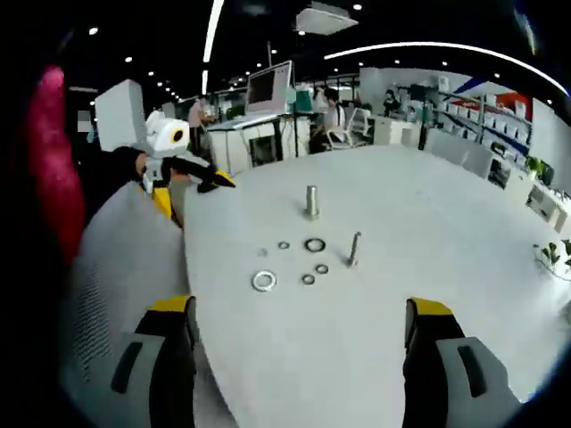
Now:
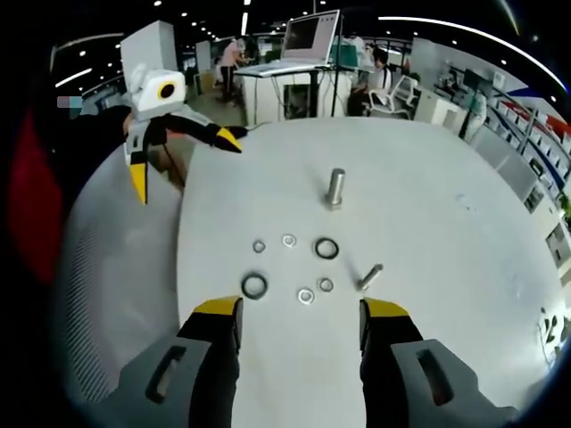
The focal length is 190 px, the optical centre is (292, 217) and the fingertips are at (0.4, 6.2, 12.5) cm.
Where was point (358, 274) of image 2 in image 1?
[345, 256]
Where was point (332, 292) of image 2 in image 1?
[328, 273]
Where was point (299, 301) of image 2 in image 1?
[302, 285]
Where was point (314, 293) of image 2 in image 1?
[314, 277]
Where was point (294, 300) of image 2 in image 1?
[298, 285]
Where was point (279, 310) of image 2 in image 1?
[288, 294]
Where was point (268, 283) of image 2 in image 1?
[274, 277]
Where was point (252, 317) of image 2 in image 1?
[265, 304]
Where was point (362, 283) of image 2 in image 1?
[351, 261]
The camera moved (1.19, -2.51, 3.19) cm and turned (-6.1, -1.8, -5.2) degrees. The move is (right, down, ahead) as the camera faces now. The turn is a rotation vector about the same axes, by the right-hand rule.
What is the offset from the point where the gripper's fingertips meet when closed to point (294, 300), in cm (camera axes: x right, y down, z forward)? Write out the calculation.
Same point in image 1: (298, 285)
Lens distortion: too large to triangulate
Depth by eye ~ 20.4 cm
Right of the camera ~ 0.3 cm
Down from the camera ~ 9.6 cm
Offset = (right, down, depth) - fingertips = (0.3, 9.6, 20.4) - (0.4, 6.2, 12.5) = (-0.1, 3.4, 7.9) cm
Between the fingers? no
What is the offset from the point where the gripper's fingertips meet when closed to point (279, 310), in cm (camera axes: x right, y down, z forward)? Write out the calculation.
Same point in image 1: (288, 294)
Lens distortion: too large to triangulate
Depth by eye ~ 19.6 cm
Right of the camera ~ -1.4 cm
Down from the camera ~ 10.5 cm
Offset = (right, down, depth) - fingertips = (-1.4, 10.5, 19.6) - (0.4, 6.2, 12.5) = (-1.8, 4.3, 7.1) cm
Between the fingers? no
